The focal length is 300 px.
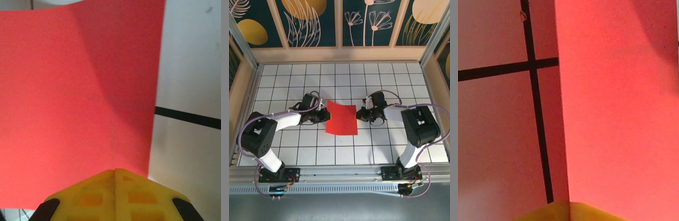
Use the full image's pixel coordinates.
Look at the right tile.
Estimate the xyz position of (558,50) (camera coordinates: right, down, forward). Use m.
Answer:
(-0.005, -0.028, 0.137)

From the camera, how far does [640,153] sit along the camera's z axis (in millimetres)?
187

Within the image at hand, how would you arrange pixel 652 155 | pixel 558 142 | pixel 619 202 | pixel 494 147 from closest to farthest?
pixel 494 147, pixel 558 142, pixel 619 202, pixel 652 155

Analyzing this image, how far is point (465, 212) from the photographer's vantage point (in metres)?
0.11

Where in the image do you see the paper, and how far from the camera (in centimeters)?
(618, 79), 16.7 centimeters

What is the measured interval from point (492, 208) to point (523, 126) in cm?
3.6

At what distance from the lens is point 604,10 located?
0.15 metres

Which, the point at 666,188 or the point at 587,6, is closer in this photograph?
the point at 587,6

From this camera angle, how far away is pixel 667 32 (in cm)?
19.7

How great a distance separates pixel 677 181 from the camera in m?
0.22

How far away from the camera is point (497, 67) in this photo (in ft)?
0.39

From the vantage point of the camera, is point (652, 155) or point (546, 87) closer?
point (546, 87)

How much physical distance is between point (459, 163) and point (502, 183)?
0.02 metres

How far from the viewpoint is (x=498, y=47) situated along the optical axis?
0.386 feet

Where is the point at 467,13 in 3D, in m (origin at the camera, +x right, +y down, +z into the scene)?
(-0.038, -0.036, 0.108)

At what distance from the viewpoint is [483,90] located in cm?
11.5

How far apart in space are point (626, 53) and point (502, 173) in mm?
97

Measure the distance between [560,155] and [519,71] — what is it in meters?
0.05
